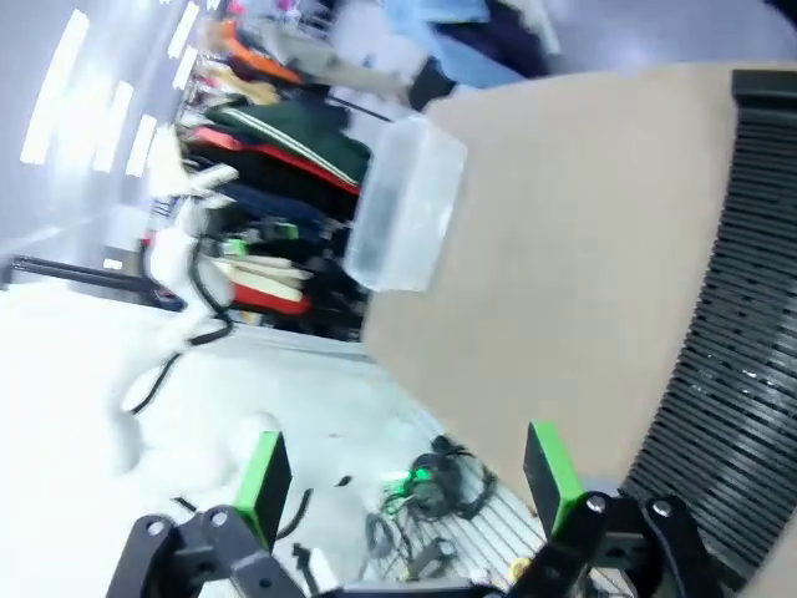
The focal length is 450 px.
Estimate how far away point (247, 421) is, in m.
0.91
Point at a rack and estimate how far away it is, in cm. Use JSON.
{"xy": [734, 363], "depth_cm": 32.2}
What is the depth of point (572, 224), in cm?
55.4
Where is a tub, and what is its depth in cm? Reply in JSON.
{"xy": [405, 219], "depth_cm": 75.3}
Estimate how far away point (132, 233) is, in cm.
550.2
